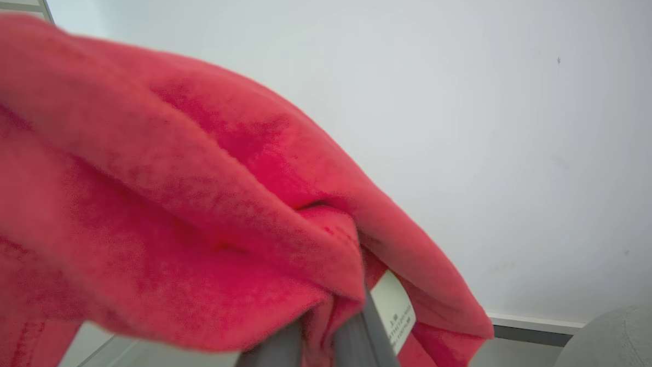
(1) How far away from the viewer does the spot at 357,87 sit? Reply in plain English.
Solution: In this image, the depth of the spot at 357,87 is roughly 0.546 metres.
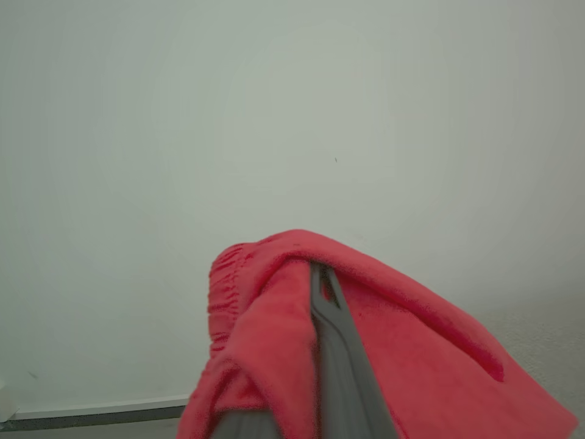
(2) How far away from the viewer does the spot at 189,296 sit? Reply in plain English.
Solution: In this image, the depth of the spot at 189,296 is roughly 0.695 metres.
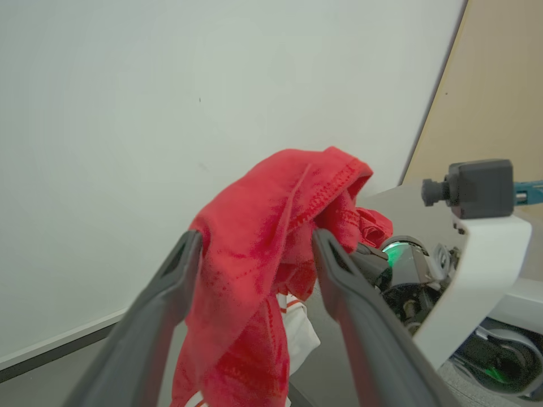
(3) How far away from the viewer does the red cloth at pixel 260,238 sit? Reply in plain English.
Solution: In this image, the depth of the red cloth at pixel 260,238 is roughly 0.110 metres.
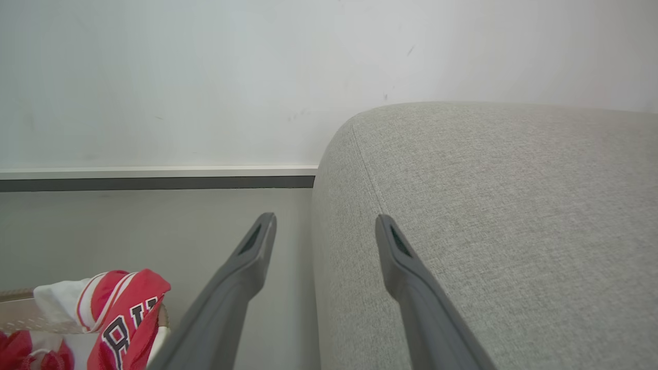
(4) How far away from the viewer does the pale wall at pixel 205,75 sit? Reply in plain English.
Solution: In this image, the depth of the pale wall at pixel 205,75 is roughly 0.493 metres.
